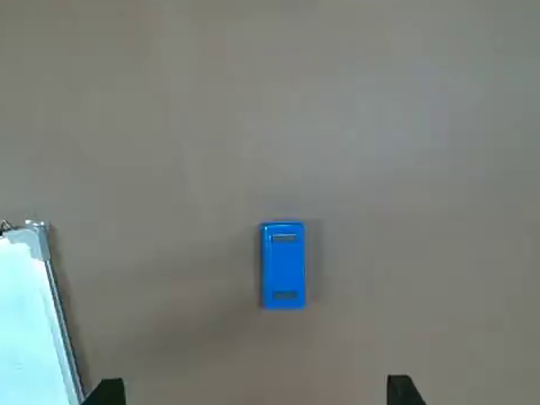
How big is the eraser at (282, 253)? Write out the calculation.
True size ≈ 11.0 cm
Edge pixels: (282, 222), (282, 309)
Size in pixels = 309 - 222 = 87 px
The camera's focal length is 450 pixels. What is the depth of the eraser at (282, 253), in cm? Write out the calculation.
Distance from the camera = focal length · true size / size in pixels = 450 · 11.0 / 87 = 56.9 cm
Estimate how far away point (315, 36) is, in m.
0.557
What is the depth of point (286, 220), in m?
0.578
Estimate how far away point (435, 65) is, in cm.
55.7
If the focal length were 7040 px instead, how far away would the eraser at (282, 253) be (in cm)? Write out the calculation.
Distance from the camera = focal length · true size / size in pixels = 7040 · 11.0 / 87 = 890.1 cm
